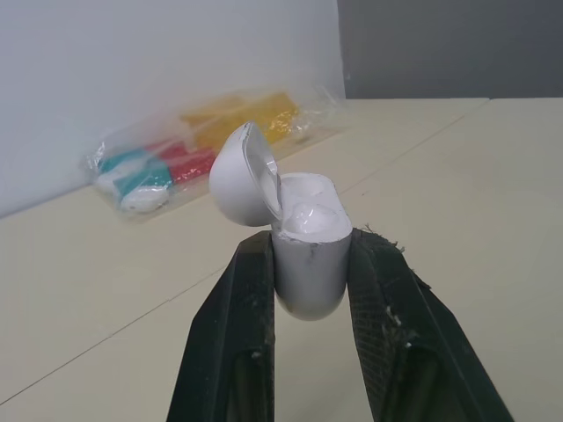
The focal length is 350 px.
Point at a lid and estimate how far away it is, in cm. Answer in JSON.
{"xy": [244, 184], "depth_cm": 7.8}
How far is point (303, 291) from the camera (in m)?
0.08
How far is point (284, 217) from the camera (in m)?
0.08
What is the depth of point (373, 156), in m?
0.43
